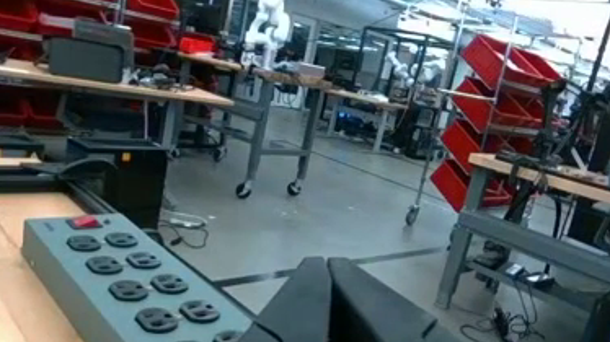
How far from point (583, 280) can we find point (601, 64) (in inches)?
58.16

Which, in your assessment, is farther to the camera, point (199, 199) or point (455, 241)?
point (199, 199)

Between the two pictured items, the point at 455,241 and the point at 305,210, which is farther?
the point at 305,210

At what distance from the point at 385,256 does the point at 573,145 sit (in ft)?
4.09

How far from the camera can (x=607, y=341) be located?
203.1 centimetres

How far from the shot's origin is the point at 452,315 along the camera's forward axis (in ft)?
9.13

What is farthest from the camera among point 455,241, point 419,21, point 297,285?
point 419,21

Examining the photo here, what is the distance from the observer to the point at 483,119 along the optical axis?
3860mm

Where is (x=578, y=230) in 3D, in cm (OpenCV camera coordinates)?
(173.7, 38.3, 345.7)

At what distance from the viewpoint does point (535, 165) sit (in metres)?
2.52

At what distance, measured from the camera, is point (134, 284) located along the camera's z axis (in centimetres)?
43.2

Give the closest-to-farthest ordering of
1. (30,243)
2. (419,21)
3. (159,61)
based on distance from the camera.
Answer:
(30,243) → (159,61) → (419,21)

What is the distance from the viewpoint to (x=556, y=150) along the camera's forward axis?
9.162 ft

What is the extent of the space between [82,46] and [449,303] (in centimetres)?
248.7

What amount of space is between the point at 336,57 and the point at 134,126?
2782 millimetres

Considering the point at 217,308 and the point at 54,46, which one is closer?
the point at 217,308

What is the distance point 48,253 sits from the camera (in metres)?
0.47

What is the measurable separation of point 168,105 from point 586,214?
279.1 cm

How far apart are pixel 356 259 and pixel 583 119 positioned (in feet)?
4.90

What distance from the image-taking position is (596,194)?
229.3cm

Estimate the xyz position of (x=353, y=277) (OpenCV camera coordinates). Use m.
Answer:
(0.008, 0.019, 0.095)

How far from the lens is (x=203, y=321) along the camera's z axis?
40.1 cm

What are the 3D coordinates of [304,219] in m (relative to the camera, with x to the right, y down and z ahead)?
(-0.013, 0.351, 3.823)
